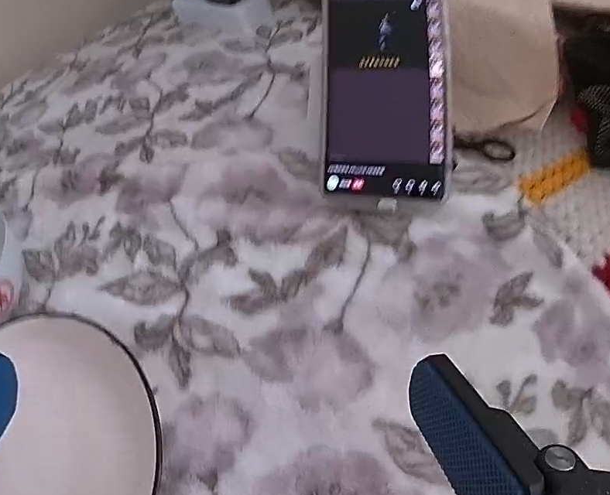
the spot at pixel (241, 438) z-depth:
21.8 centimetres
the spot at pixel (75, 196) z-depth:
35.1 centimetres
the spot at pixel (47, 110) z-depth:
45.0 centimetres
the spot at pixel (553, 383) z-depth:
20.1 centimetres
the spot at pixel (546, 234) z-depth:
24.4 centimetres
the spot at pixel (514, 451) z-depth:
7.6 centimetres
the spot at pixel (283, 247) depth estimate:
27.9 centimetres
